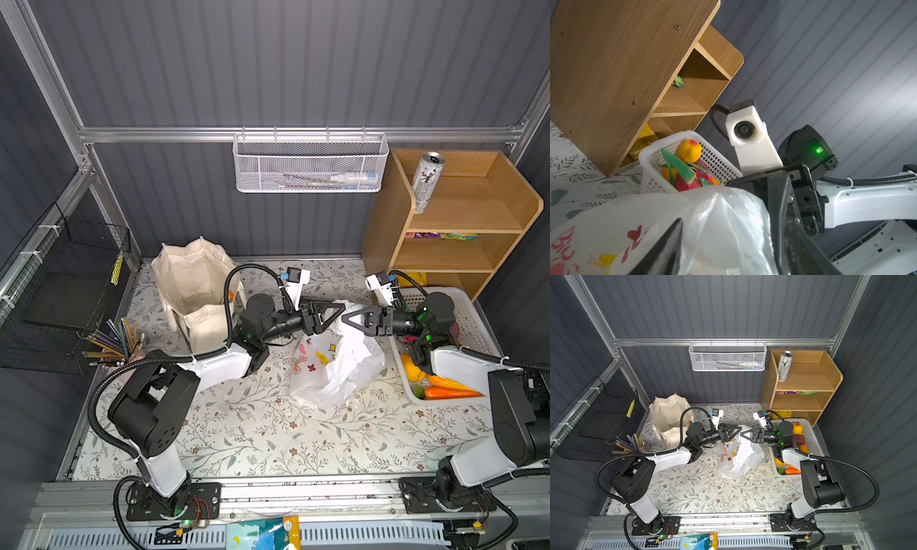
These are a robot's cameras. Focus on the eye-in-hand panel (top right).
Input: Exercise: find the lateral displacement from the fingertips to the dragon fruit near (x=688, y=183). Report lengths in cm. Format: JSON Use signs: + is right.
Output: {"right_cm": -10.0}
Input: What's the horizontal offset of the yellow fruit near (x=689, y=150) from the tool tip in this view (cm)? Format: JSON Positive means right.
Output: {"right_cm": -12.0}
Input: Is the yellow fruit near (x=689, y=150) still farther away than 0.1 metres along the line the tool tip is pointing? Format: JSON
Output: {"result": true}
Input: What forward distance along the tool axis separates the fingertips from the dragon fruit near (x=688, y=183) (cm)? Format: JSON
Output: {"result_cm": 21.8}
